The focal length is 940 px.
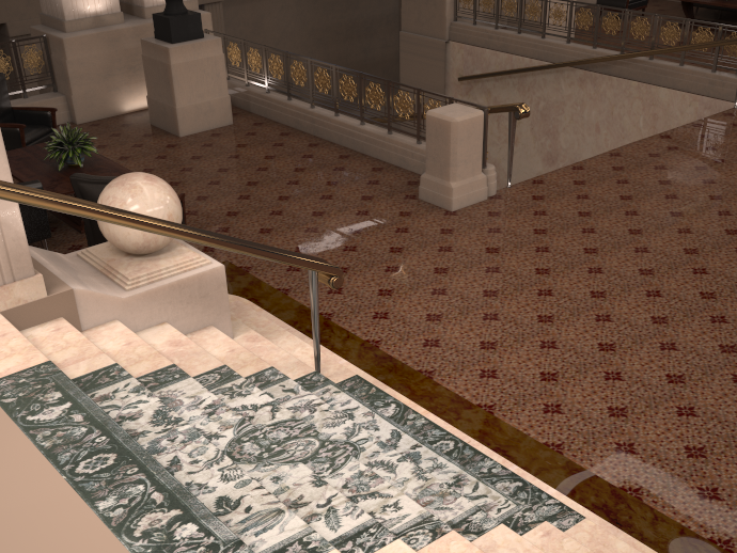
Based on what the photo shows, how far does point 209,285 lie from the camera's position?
5686 mm

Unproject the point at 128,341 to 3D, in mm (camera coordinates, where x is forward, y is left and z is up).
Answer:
(5108, 1308, -352)

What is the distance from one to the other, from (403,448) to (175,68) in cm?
689

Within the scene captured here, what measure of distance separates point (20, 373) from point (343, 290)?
322 centimetres

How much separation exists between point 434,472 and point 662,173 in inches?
221

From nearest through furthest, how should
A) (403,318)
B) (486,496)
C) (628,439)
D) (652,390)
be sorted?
(486,496), (628,439), (652,390), (403,318)

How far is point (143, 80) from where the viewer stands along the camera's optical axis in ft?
38.6

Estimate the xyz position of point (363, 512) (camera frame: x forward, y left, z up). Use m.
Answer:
(3.74, 0.02, -0.96)

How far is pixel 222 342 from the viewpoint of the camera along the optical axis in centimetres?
559

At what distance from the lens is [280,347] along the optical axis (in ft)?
20.1

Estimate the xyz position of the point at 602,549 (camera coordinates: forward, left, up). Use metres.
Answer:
(4.30, -1.10, -1.27)

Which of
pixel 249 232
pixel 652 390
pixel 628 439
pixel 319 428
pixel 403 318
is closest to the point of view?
pixel 319 428

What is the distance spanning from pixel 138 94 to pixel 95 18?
95cm

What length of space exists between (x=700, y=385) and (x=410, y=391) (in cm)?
179

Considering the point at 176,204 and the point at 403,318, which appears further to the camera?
the point at 403,318

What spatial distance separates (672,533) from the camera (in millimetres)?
4610

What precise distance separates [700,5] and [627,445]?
12.0m

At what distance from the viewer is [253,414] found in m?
4.64

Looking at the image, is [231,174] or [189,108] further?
[189,108]

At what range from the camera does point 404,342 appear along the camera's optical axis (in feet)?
21.1

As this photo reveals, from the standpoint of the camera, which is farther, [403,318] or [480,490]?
[403,318]

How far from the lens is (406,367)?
613cm

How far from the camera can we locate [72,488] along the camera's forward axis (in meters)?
3.51
